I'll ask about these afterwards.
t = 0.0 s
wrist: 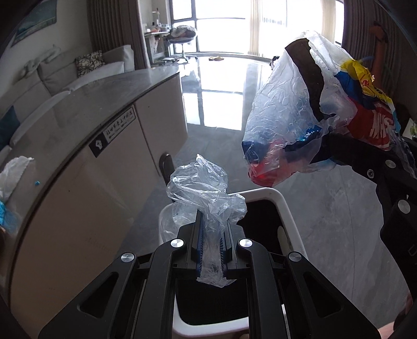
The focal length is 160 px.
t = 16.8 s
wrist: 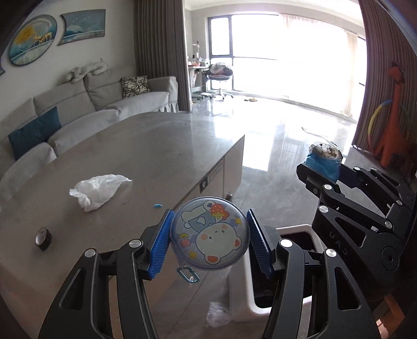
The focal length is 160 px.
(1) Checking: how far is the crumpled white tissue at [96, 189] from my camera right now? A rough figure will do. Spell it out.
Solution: twenty-seven centimetres
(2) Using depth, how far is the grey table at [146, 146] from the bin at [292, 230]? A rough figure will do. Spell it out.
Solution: forty-nine centimetres
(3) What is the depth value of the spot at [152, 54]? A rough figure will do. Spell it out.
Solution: one hundred ninety-three centimetres
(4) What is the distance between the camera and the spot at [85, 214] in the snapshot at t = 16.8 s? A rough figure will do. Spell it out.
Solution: twenty-five centimetres
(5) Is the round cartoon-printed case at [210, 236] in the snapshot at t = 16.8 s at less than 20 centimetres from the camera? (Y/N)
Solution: Y
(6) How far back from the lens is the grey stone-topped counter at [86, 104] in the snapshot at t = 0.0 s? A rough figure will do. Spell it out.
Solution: twenty-nine centimetres
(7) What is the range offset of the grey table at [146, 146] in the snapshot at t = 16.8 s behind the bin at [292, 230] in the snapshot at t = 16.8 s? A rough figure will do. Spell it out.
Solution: twelve centimetres
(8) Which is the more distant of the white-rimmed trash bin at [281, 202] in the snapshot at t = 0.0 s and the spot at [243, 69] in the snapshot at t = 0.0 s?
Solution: the spot at [243, 69] in the snapshot at t = 0.0 s
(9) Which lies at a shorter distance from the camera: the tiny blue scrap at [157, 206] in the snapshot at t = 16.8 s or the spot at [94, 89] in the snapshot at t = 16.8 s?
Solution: the tiny blue scrap at [157, 206] in the snapshot at t = 16.8 s
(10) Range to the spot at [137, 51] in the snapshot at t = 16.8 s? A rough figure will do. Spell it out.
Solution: one hundred ninety-six centimetres
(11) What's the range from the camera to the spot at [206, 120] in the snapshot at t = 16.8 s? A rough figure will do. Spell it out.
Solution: sixty-five centimetres
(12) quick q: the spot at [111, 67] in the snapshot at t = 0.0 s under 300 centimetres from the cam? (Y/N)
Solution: Y
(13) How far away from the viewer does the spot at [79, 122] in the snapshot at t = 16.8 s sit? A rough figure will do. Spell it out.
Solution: one hundred nine centimetres
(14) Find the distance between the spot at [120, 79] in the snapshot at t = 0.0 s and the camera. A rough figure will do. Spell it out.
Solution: forty-one centimetres
